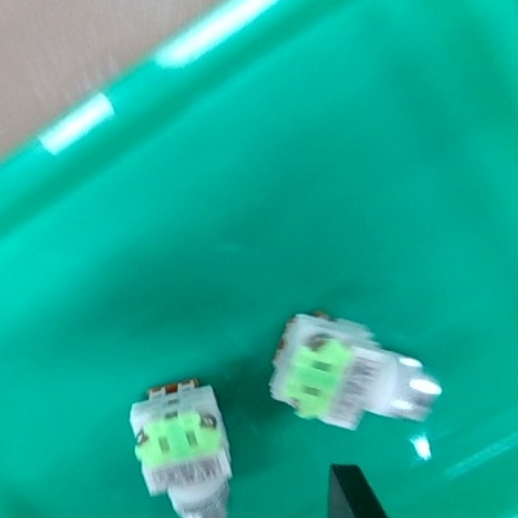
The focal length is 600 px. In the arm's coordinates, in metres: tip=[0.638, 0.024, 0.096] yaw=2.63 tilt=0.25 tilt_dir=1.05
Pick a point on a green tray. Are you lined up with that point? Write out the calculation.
Green tray: at (360, 146)
Spot straight below the gripper: (170, 311)
Offset right in the image ≈ 0.081 m
Offset up in the image ≈ 0.072 m
Image right, in the arm's axes = (cos(yaw), sin(yaw)) = (cos(2.63), sin(2.63)) = (-0.872, 0.490)
Image up, in the arm's axes = (-sin(yaw), cos(yaw)) = (-0.490, -0.872)
Move = offset right * image right + offset up * image up = 0.081 * (-0.872, 0.490) + 0.072 * (-0.490, -0.872) = (-0.106, -0.023) m
Target = tip + move = (0.638, 0.024) + (-0.106, -0.023) = (0.532, 0.001) m
Distance to move = sqrt((-0.106)^2 + (-0.023)^2) = 0.108 m
Lined up (within 0.02 m)? 0.108 >= 0.02, so no
